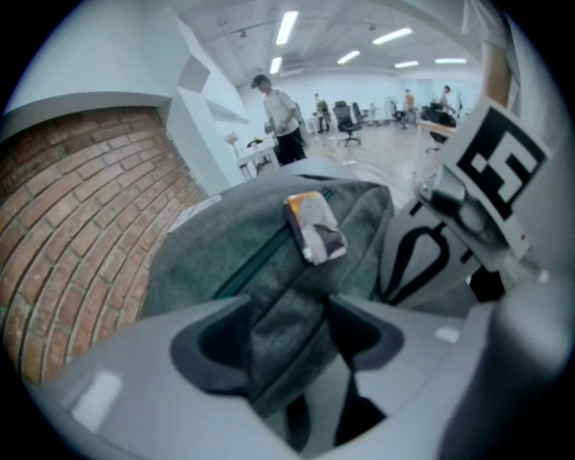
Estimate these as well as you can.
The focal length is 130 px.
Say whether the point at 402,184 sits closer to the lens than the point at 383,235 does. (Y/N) N.
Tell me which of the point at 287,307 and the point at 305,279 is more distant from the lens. The point at 305,279.
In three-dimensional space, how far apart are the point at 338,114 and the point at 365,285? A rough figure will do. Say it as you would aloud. Four hundred twelve centimetres.
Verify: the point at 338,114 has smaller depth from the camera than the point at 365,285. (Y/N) N.
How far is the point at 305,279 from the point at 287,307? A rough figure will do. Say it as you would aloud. Three centimetres.
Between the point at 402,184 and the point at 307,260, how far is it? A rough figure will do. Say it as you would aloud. Two hundred twenty-three centimetres.
